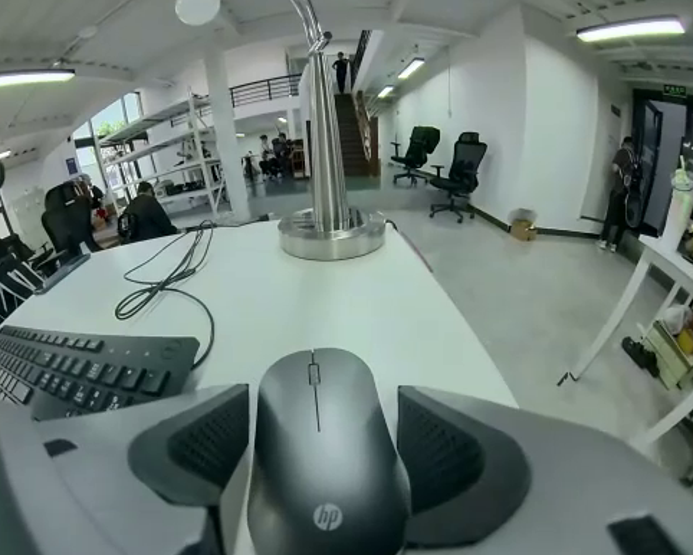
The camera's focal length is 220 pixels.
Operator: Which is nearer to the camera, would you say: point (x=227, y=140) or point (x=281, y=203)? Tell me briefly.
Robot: Looking at point (x=227, y=140) and point (x=281, y=203), the camera sits closer to point (x=227, y=140).
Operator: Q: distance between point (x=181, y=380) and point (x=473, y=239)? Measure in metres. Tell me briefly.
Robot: Point (x=181, y=380) and point (x=473, y=239) sit about 2.88 m from each other.
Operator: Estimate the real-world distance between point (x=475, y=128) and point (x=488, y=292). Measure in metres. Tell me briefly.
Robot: Measured point to point, point (x=475, y=128) and point (x=488, y=292) are 2.86 m apart.
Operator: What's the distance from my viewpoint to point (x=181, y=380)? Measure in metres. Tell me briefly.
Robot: Point (x=181, y=380) sits 0.11 m from the camera.
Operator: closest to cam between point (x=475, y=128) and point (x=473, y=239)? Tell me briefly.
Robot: Looking at point (x=475, y=128) and point (x=473, y=239), the camera sits closer to point (x=473, y=239).
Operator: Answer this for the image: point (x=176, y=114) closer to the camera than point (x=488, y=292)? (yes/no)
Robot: no
